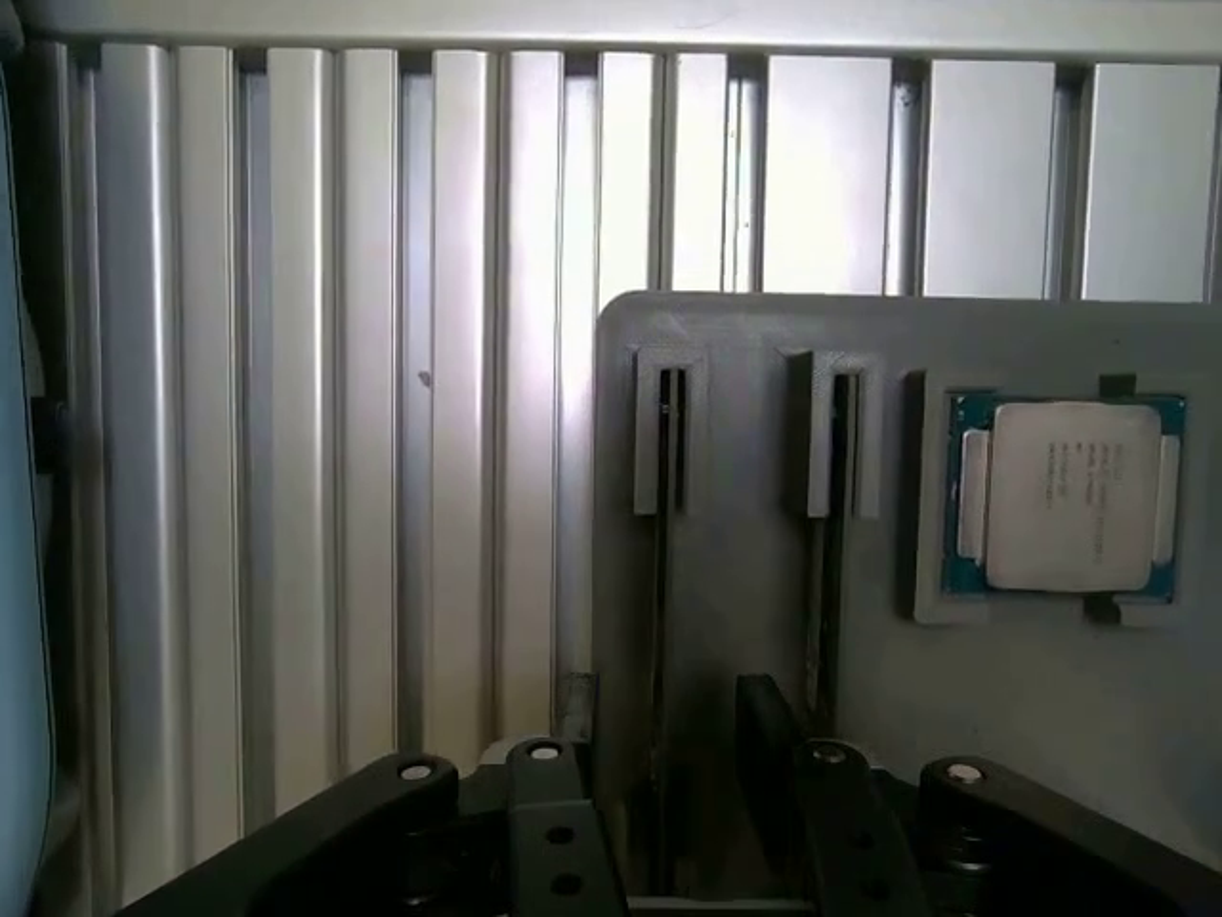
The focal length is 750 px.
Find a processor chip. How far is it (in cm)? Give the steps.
Pixel: (1062, 486)
Edges: (950, 489), (1175, 497)
Apparent span = √((1175 - 950)² + (497 - 489)²) = 225 px
Real span ≈ 5.1 cm
Depth = focal length · real span / apparent span = 750 · 5.1 / 225 = 17.0 cm
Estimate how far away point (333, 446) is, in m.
0.19
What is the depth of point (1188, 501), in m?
0.17
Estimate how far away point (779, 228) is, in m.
0.18
